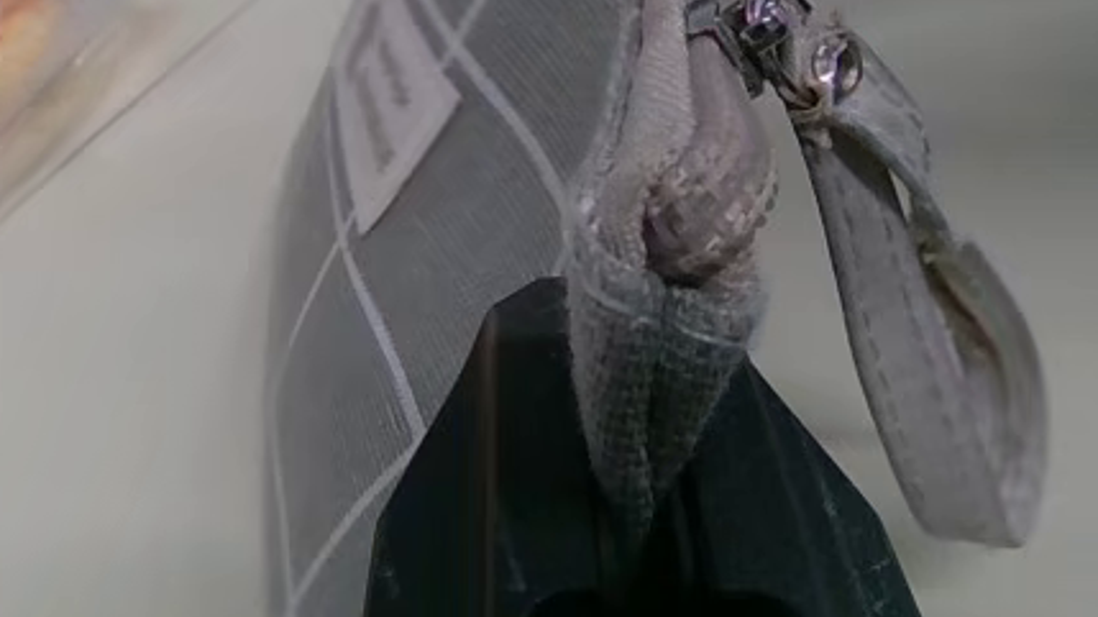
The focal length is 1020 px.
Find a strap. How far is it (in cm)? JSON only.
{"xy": [945, 357], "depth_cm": 10.8}
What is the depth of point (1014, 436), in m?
0.120
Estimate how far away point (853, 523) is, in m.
0.063
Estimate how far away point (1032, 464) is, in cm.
12.4
